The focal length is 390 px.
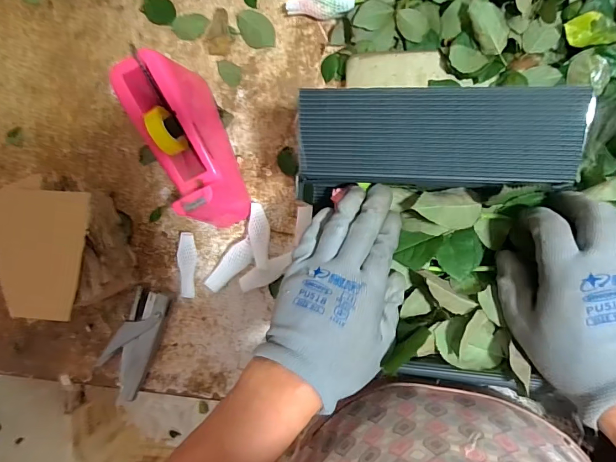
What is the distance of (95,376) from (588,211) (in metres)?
0.605

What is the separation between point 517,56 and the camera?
0.436m

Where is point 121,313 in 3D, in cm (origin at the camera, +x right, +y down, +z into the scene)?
(-25.9, 11.5, 54.4)

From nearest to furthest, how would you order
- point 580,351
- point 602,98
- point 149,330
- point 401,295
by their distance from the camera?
point 580,351 < point 401,295 < point 602,98 < point 149,330

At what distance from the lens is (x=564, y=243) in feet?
0.927

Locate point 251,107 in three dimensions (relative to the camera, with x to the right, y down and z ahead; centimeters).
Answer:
(-7.4, -16.1, 51.3)

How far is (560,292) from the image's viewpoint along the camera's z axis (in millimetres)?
270

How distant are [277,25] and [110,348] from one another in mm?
475

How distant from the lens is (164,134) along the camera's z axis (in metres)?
0.437

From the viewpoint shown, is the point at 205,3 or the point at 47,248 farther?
the point at 205,3

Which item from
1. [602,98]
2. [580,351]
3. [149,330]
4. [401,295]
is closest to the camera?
[580,351]

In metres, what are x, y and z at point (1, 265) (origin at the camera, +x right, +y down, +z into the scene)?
(-0.322, 0.036, 0.414)

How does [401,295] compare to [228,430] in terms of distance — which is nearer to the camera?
[228,430]

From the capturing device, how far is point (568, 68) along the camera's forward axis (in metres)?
0.421

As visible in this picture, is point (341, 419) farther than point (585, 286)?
Yes

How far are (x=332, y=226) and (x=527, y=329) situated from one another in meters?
0.164

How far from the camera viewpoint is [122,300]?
1.788 ft

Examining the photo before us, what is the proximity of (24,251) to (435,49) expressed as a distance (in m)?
0.504

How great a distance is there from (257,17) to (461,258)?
0.394 meters

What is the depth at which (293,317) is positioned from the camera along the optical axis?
29.3 centimetres

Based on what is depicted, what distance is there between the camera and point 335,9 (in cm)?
46.3

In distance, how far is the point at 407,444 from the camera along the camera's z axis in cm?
26.7

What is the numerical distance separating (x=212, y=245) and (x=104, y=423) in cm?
92.9
